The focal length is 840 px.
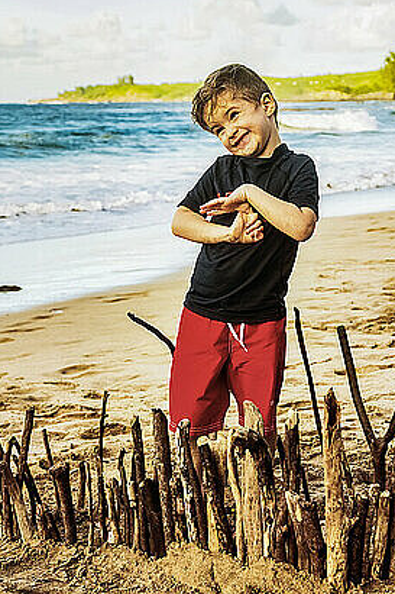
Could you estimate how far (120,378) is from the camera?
4108 mm

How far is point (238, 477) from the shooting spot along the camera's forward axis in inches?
78.8

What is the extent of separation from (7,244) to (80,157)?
9.82 metres

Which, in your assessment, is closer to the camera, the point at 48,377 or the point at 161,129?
the point at 48,377

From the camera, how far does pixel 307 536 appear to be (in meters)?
1.98

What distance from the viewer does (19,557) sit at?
2.28 metres

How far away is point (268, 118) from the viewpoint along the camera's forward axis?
7.44 ft

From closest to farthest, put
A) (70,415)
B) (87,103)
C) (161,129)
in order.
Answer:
(70,415) < (161,129) < (87,103)

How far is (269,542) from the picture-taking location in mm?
2056

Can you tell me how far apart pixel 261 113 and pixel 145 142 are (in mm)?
18529

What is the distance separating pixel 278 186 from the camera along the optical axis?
2201 mm

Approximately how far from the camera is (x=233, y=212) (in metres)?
2.19

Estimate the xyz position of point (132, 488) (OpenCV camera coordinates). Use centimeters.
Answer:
(-16, 48, 216)

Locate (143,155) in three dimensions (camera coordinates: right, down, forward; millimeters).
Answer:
(-1137, -2993, 17700)

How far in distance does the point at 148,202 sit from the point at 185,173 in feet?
10.9

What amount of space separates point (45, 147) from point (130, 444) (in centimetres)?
1684

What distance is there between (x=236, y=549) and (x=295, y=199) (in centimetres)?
88

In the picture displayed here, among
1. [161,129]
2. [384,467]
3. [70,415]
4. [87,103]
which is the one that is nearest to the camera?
[384,467]

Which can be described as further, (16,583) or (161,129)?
(161,129)

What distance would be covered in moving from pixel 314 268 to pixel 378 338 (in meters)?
2.15

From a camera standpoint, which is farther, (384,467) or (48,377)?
(48,377)

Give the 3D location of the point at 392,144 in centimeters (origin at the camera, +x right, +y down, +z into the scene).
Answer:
(446, -348, 1895)

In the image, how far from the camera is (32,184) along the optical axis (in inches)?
511
